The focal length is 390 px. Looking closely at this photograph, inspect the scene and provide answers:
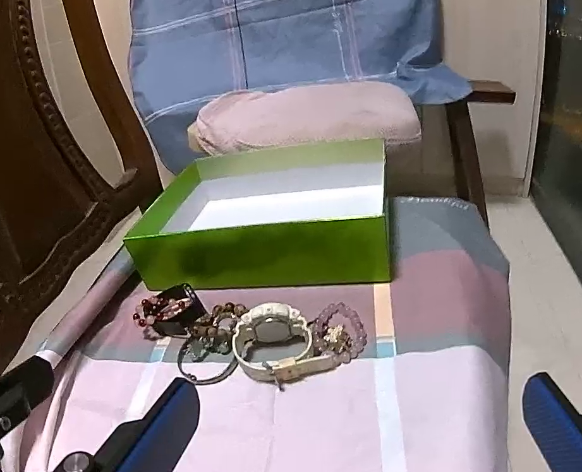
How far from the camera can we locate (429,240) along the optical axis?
0.387m

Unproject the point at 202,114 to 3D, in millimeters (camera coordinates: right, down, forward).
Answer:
(-166, -220, 674)

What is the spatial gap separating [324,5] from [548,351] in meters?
1.094

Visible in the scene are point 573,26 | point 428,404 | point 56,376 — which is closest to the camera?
point 428,404

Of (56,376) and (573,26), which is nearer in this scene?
(56,376)

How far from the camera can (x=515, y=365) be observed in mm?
690

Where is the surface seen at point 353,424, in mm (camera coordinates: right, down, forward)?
(39, 128, 241)

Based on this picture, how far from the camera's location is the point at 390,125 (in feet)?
1.789

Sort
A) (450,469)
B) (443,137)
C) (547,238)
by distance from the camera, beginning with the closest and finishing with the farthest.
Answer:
(450,469), (547,238), (443,137)

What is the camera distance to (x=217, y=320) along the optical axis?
1.178ft

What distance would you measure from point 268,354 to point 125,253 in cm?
23.9

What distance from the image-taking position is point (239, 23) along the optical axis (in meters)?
1.041

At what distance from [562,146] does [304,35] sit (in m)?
0.864

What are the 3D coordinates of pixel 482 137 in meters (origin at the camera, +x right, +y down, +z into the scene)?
(0.621, -0.341, 1.154)

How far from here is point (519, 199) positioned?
123.4cm

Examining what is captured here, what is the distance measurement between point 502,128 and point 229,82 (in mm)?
881

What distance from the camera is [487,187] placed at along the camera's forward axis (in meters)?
1.248

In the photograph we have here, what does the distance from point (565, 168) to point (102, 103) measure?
1.203 metres

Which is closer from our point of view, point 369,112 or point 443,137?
point 369,112

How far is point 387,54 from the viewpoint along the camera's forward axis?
1.022 meters

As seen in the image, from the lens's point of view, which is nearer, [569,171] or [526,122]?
[569,171]

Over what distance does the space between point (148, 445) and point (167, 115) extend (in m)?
1.090

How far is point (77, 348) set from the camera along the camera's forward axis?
344mm
